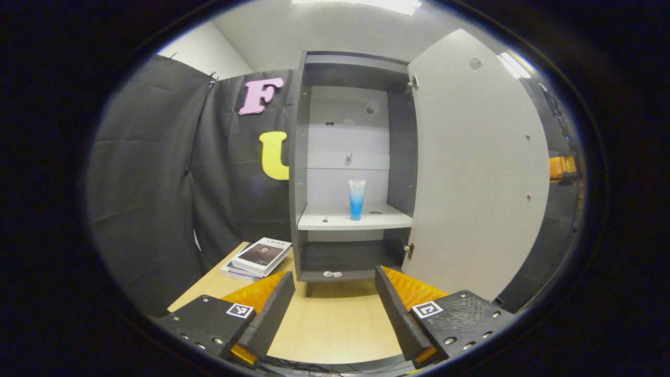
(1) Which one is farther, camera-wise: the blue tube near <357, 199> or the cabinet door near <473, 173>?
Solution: That's the blue tube.
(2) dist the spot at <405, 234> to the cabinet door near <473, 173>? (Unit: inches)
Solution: Straight line: 15.4 inches.
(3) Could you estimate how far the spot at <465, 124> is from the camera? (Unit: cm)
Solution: About 25.7 centimeters.
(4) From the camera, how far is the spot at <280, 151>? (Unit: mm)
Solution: That's 1000 millimeters.
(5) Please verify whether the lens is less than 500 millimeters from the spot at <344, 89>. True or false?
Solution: False
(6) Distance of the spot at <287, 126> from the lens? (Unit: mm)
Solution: The camera is 1011 millimeters from the spot at <287, 126>.
